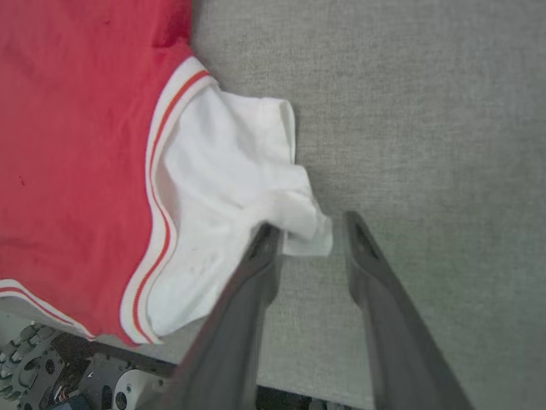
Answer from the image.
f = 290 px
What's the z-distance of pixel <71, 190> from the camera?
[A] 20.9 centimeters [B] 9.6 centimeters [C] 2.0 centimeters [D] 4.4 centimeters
A
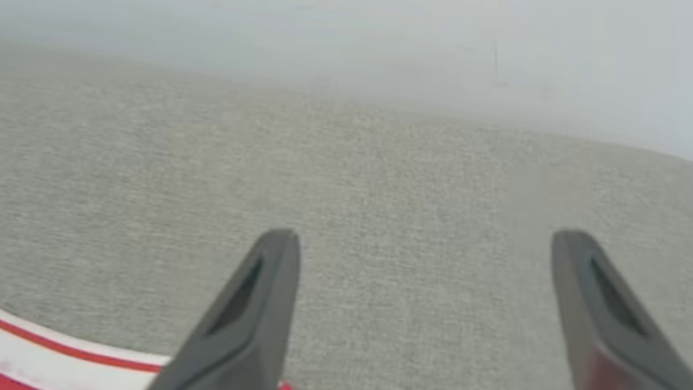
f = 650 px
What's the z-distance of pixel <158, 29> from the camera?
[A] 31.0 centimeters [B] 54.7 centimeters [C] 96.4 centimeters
B
